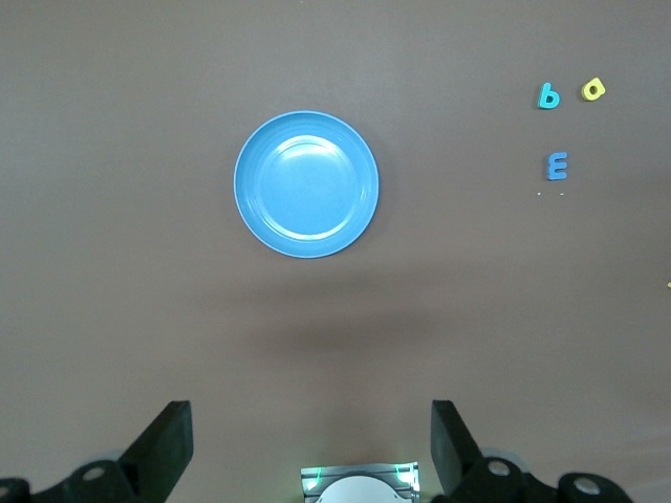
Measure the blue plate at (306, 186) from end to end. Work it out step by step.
Real span ≈ 19.9 cm
Edges: (306, 111), (306, 258)
Span in the image = 258 - 111 = 147 px
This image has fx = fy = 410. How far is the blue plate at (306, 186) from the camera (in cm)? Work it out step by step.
Depth = focal length · real span / span in the image = 410 · 19.9 / 147 = 55.5 cm
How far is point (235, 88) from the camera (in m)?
0.551
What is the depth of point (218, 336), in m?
0.623
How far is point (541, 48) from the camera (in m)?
0.533
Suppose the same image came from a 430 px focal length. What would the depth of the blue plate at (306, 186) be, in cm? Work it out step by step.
Depth = focal length · real span / span in the image = 430 · 19.9 / 147 = 58.2 cm
